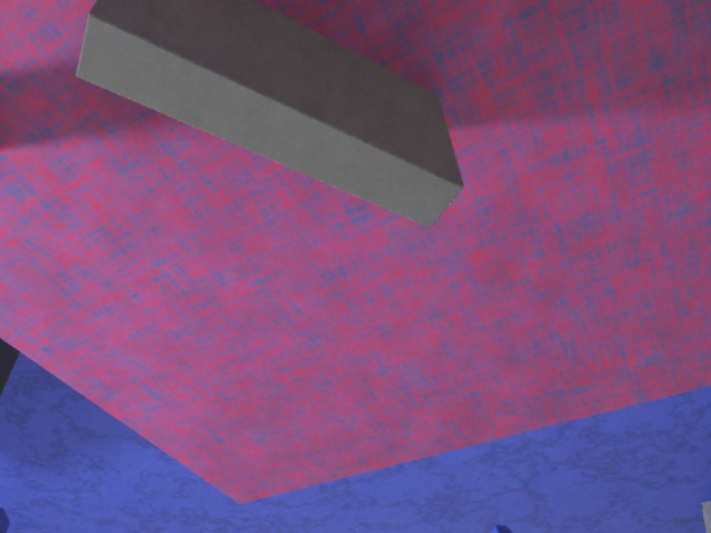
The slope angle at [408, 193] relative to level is 0°.
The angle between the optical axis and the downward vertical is 43°.
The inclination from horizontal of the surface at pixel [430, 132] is 90°.
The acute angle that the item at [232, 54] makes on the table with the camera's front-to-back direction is 58°.
